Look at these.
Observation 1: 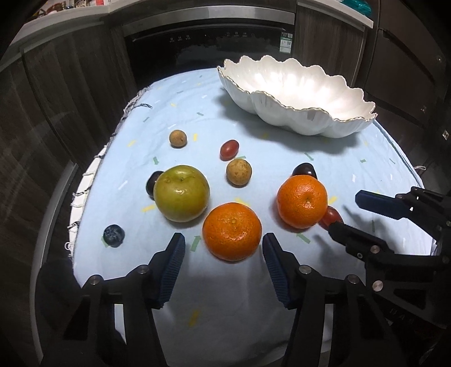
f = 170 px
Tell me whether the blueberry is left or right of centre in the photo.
left
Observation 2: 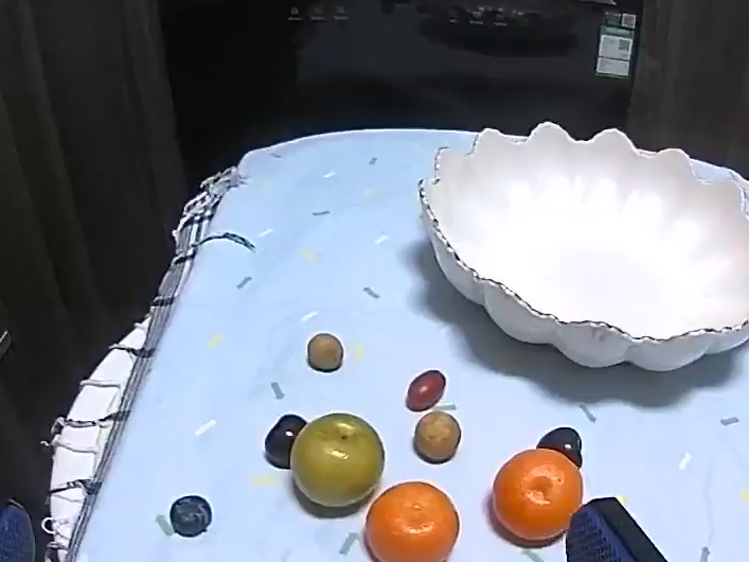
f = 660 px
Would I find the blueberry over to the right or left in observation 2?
left
